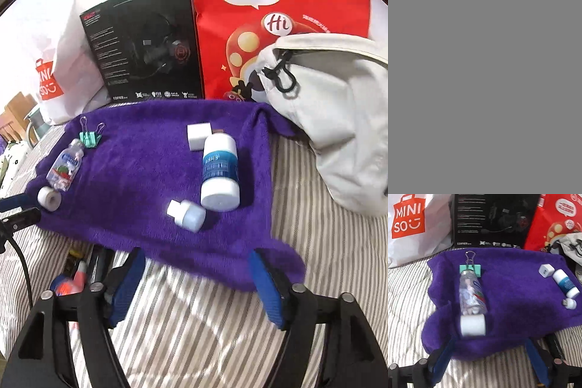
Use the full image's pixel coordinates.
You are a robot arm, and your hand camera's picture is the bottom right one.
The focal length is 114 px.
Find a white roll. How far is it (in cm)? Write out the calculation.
Position in the image: (472, 326)
Edge pixels: (460, 326), (485, 324)
Span in pixels = √((485 − 460)² + (326 − 324)²) = 25 px
Real span ≈ 3.3 cm
Depth = focal length × real span ÷ span in pixels = 114 × 3.3 ÷ 25 = 15.0 cm
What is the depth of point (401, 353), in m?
0.133
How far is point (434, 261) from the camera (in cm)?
20.1
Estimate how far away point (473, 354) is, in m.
0.131
